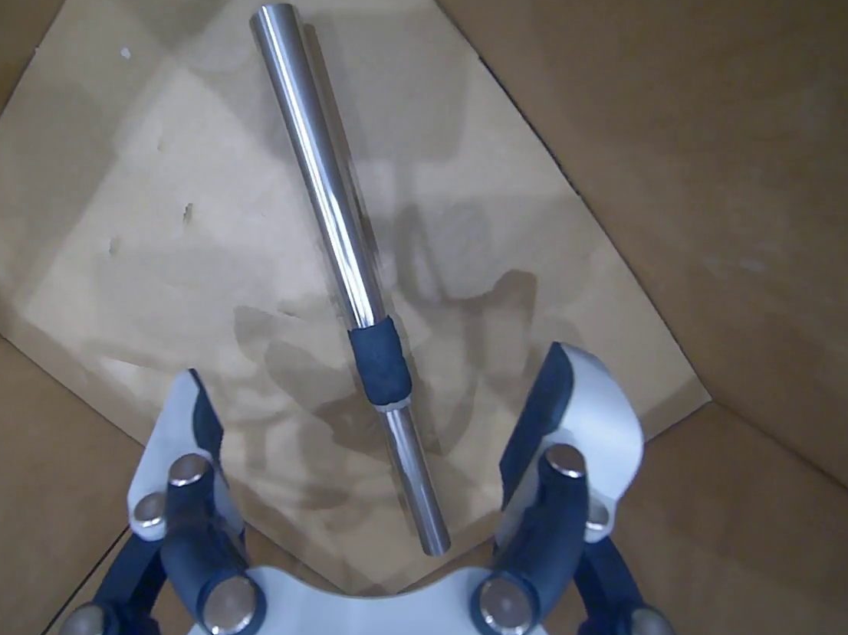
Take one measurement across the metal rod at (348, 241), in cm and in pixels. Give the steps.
Actual size: about 22.1 cm
Endpoints: (274, 4), (445, 552)
Size in pixels = sqrt((445 - 274)^2 + (552 - 4)^2) = 574 px
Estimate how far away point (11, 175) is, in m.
0.137
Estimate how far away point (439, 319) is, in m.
0.153
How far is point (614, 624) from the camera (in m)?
0.066
